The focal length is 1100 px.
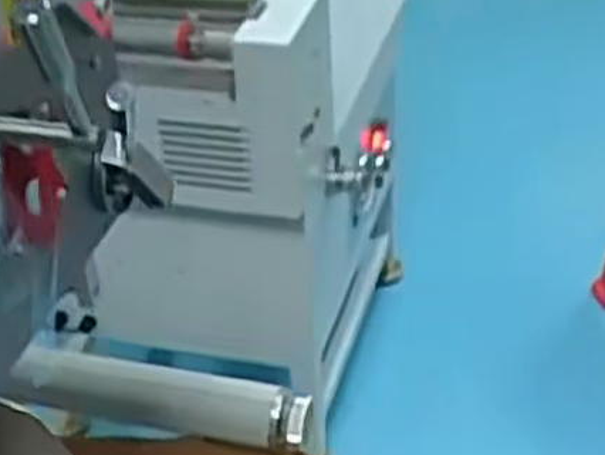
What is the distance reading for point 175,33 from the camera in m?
1.409

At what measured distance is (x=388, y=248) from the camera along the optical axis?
2.170 meters

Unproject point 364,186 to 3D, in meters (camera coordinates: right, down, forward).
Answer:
(0.090, -0.059, 1.652)

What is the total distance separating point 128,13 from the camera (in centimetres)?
144.7

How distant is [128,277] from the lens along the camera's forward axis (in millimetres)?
1759

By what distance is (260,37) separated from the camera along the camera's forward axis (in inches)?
52.07

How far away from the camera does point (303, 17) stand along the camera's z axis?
4.348 feet

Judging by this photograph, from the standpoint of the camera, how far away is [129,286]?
178.5 centimetres

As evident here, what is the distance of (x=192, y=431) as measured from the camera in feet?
4.219

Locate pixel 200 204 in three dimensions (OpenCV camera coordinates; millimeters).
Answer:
(-137, -31, 1486)

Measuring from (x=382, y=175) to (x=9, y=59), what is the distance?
1.282 meters

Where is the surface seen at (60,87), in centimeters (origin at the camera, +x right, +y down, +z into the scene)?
(-13.2, -7.6, 60.3)

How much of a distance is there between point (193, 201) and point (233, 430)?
35.3cm

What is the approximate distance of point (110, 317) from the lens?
6.096ft
